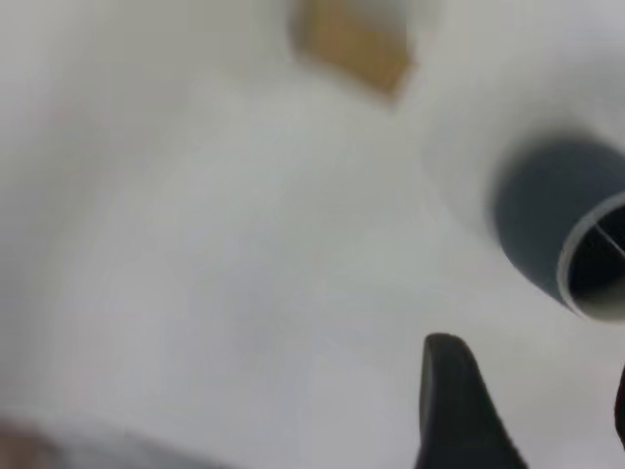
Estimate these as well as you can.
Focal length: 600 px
From the lens, the spot at pixel 139,172 is about thirty-six centimetres away.
The range from the camera to the spot at pixel 207,88 is thirty-five centimetres.
Between the spot at pixel 139,172 and the spot at pixel 591,412, the distance is thirty-nine centimetres.
Straight-line distance, the spot at pixel 192,388 to the spot at pixel 265,312: eight centimetres.
